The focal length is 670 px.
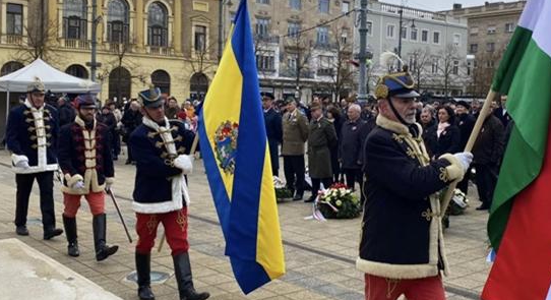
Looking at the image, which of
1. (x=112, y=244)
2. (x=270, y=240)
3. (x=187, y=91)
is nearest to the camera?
(x=270, y=240)

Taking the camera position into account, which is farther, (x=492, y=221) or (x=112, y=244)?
(x=112, y=244)

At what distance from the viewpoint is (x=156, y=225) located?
20.8 ft

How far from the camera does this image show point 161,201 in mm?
6233

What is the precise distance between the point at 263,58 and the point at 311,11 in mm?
7627

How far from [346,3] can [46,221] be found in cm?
6145

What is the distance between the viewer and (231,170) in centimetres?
592

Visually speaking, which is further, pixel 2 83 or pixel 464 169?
pixel 2 83

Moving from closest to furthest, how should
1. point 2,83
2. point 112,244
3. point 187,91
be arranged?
point 112,244, point 2,83, point 187,91

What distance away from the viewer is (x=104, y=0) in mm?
52516

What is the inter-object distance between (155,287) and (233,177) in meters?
1.83

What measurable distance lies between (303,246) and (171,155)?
3.27 meters

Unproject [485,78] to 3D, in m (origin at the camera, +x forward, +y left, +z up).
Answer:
(64.25, -20.32, 6.90)

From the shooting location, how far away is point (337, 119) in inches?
601

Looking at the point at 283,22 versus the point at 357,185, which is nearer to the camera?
the point at 357,185

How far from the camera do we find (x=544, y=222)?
3492mm

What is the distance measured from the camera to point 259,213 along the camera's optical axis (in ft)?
18.4

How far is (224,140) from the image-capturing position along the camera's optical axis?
19.8 feet

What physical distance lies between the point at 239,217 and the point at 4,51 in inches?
1860

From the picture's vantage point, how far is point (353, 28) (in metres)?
68.4

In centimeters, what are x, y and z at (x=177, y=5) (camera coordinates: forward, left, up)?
(5586, 795, 1175)

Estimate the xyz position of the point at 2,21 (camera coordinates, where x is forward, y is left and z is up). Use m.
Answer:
(48.53, 18.94, 8.90)

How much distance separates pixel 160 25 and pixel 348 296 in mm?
51592
